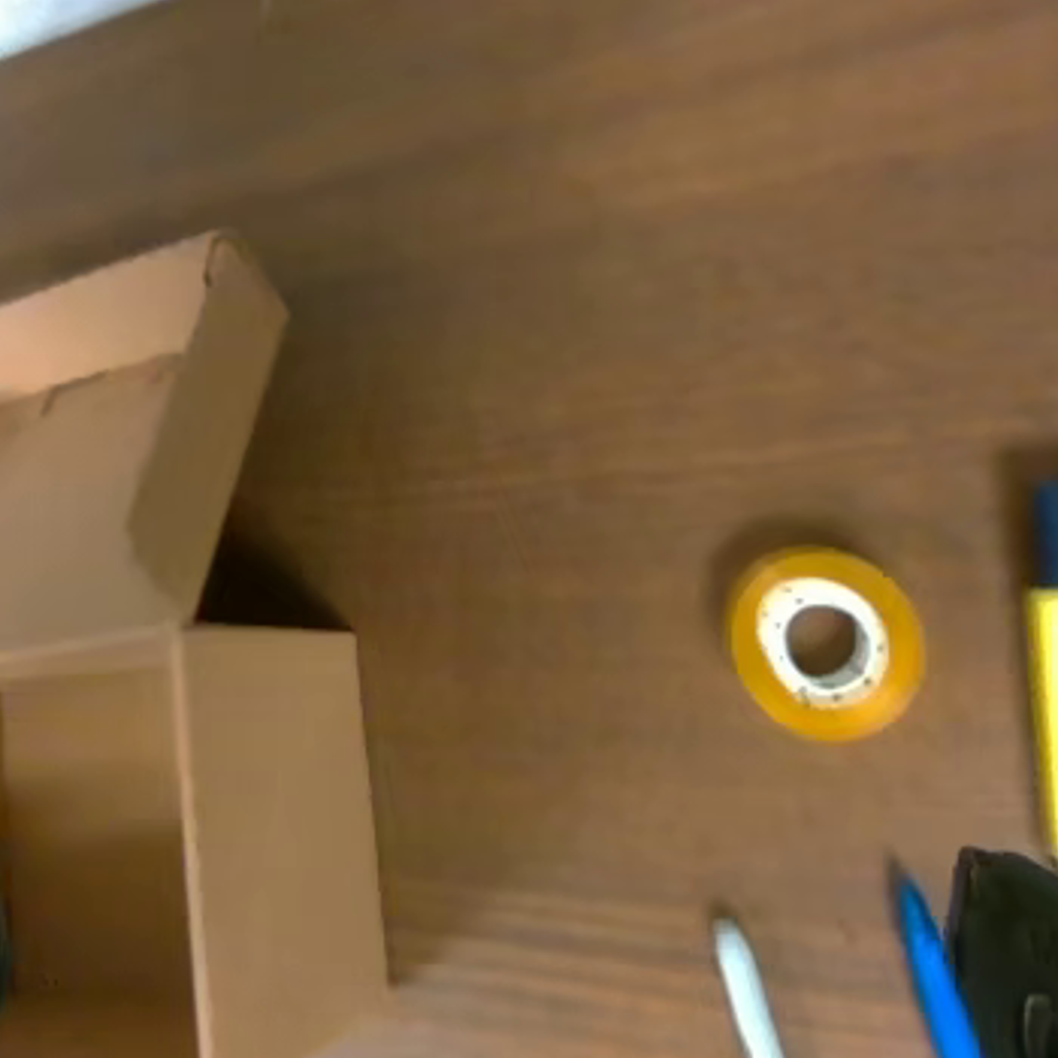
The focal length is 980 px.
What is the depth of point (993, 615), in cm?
28.9
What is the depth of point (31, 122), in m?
0.462
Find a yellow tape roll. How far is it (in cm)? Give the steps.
Position in the image: (841, 705)
Edge pixels: (730, 643), (923, 643)
Apparent size = 923 - 730 = 193 px
Real size: about 5.5 cm
Depth = focal length * real size / apparent size = 980 * 5.5 / 193 = 27.9 cm
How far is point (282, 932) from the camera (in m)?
0.303
